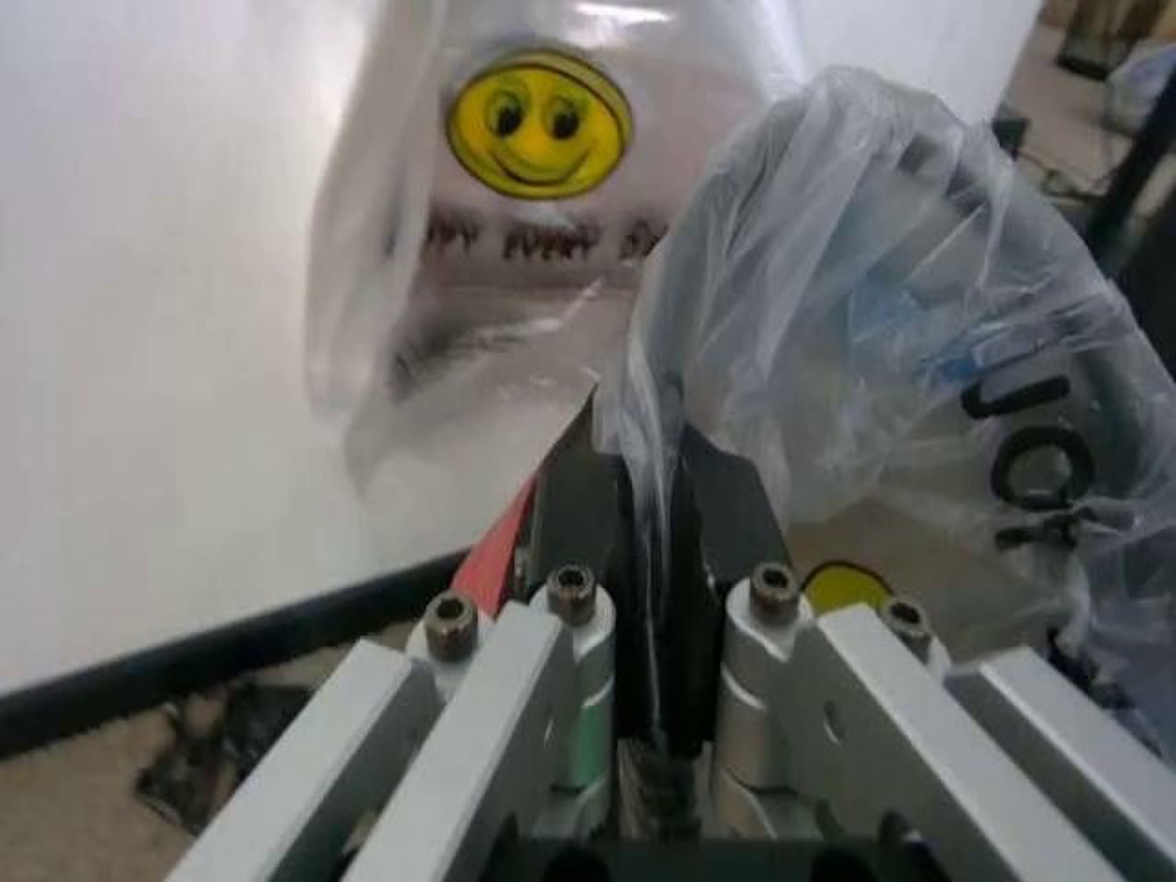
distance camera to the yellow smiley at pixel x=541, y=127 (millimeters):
367
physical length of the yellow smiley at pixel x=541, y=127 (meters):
0.112
